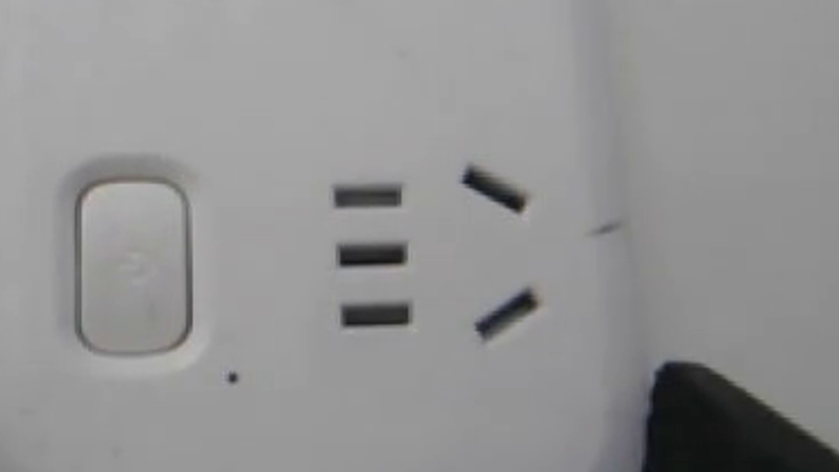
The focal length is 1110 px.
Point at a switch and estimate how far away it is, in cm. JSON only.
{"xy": [132, 221], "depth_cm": 11.4}
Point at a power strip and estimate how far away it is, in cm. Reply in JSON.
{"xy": [307, 309], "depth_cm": 11.4}
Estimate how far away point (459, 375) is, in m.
0.115
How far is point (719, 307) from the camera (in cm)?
15.5
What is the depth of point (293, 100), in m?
0.120
